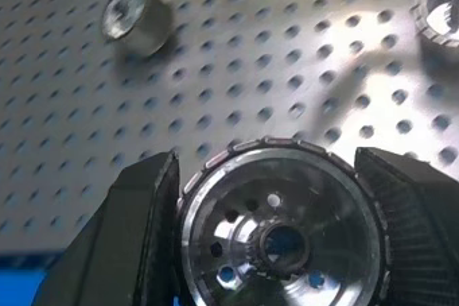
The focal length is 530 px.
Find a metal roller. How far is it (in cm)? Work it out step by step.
Location: (281, 254)
Edge pixels: (177, 252), (386, 252)
Size in the image = 386 - 177 = 209 px
True size ≈ 3.4 cm
Depth = focal length · true size / size in the image = 530 · 3.4 / 209 = 8.6 cm
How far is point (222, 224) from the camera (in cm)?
9.2
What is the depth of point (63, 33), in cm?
32.8
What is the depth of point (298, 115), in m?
0.247
